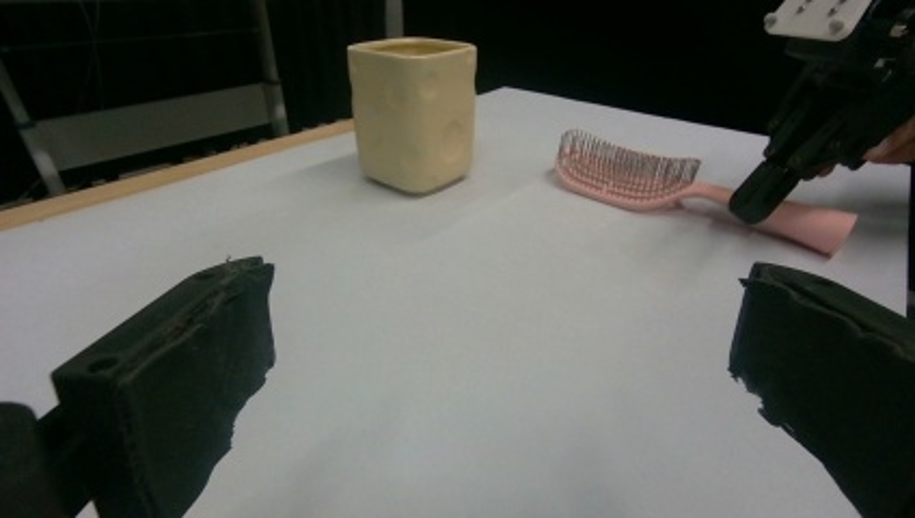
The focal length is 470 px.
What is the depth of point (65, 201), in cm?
38.7
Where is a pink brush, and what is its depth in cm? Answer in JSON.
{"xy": [637, 180], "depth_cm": 38.3}
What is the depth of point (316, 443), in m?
0.191
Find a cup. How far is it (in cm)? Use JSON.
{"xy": [411, 72], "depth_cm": 33.2}
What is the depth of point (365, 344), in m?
0.242
